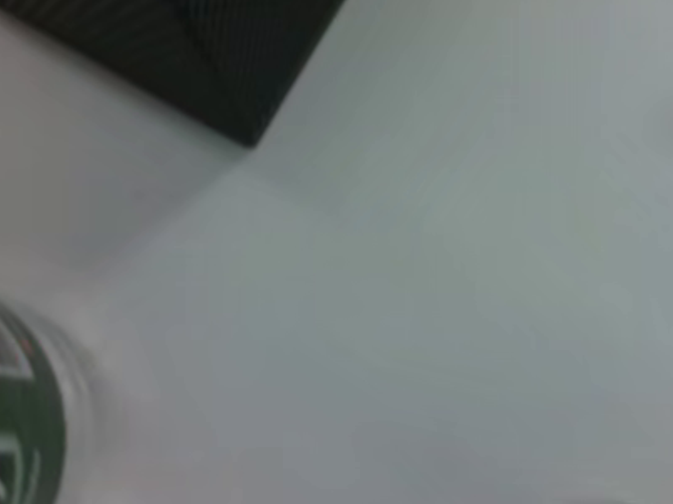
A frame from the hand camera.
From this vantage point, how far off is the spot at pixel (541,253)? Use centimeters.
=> About 20.7 cm
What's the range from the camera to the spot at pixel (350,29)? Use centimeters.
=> About 21.7 cm
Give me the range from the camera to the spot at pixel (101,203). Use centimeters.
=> About 21.4 cm
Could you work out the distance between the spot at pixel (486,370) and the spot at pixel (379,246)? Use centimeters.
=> About 3.3 cm
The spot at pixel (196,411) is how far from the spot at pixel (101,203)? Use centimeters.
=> About 4.7 cm
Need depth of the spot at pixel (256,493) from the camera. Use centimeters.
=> About 20.2 cm
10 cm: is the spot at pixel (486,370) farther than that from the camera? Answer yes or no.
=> Yes
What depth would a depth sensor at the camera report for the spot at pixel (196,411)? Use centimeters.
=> About 20.5 cm
